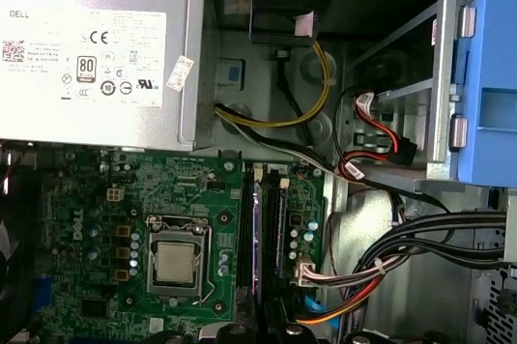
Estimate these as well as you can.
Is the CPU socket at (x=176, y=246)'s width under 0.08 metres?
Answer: yes
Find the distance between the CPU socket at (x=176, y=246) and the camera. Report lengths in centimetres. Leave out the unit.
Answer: 31.2
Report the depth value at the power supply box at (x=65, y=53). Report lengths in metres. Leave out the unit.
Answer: 0.173
